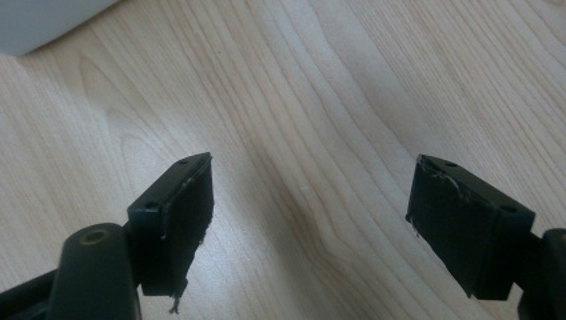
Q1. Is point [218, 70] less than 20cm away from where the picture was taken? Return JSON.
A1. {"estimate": true}

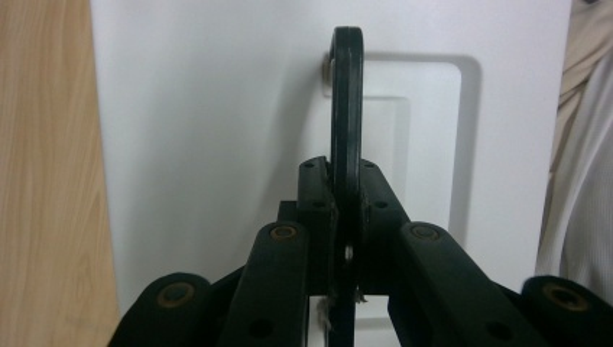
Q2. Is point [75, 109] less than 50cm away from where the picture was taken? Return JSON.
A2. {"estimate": true}

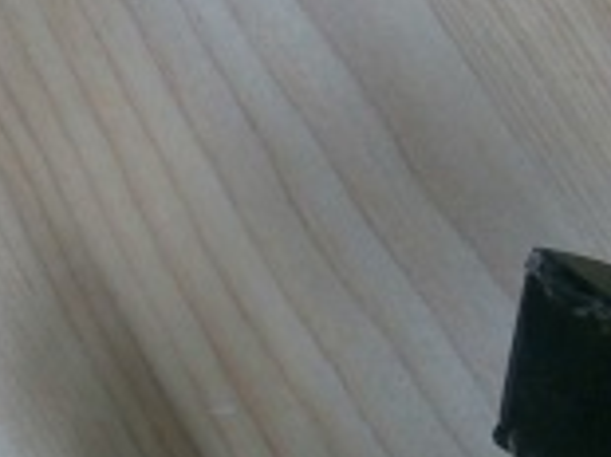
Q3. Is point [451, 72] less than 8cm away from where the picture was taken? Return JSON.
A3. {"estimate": false}

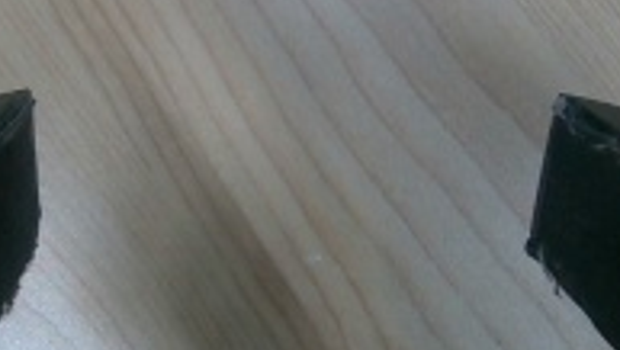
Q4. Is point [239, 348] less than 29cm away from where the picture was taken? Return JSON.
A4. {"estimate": true}

